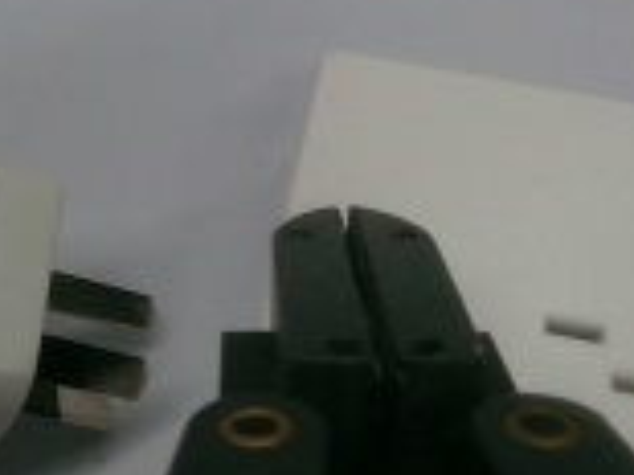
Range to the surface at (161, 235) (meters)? 0.152
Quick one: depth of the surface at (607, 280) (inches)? 5.0
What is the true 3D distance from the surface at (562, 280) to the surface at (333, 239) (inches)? 1.7
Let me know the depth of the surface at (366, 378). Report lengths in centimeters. 7.9
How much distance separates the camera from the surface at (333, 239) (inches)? 3.9
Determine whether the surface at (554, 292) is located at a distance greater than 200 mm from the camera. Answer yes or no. no
